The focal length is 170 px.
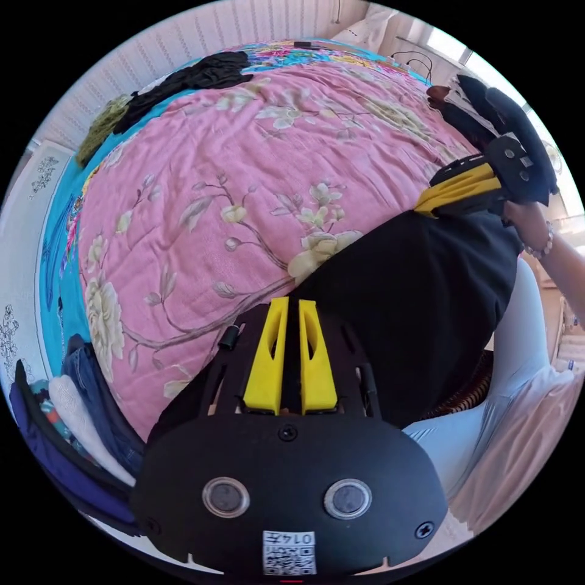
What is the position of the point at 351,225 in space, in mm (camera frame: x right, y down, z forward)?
(73, -95, 204)

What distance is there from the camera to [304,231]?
19.9cm

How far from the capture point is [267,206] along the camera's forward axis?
0.199 meters

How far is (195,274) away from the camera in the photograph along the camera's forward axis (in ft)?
0.627

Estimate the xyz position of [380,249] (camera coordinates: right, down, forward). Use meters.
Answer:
(0.103, -0.060, 0.190)

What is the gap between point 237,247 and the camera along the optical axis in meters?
0.191

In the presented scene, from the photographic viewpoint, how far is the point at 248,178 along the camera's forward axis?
0.664ft

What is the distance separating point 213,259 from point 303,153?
0.214m

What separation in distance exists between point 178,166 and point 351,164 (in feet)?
0.958

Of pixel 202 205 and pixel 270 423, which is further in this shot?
pixel 202 205

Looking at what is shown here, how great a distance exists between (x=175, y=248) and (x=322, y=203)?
0.212 metres

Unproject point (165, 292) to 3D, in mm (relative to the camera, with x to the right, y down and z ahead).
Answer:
(-179, -8, 196)

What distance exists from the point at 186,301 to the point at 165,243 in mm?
106

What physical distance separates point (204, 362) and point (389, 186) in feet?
1.218

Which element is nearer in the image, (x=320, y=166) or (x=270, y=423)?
(x=270, y=423)

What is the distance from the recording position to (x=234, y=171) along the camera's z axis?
202mm

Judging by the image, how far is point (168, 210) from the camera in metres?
0.203

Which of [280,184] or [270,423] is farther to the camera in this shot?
[280,184]

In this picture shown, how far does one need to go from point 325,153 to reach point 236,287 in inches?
9.79

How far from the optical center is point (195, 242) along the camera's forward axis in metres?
0.194

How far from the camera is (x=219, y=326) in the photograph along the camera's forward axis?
0.190 m
